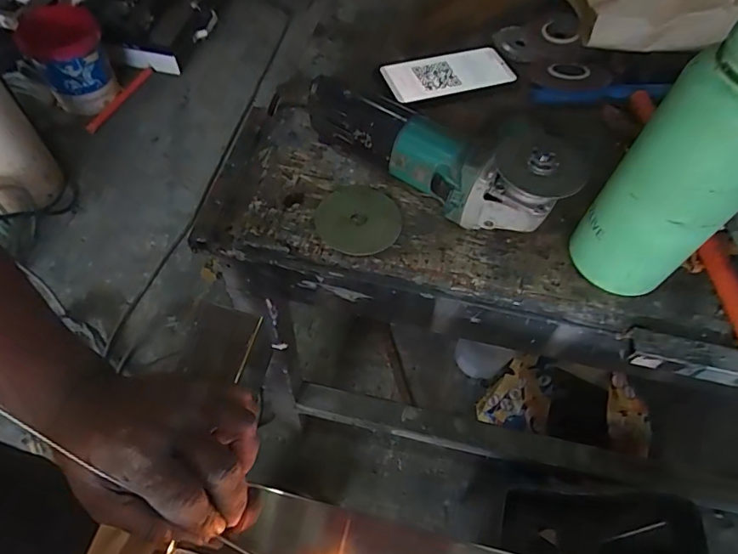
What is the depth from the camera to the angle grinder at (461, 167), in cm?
46.1
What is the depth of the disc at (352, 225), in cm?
48.2
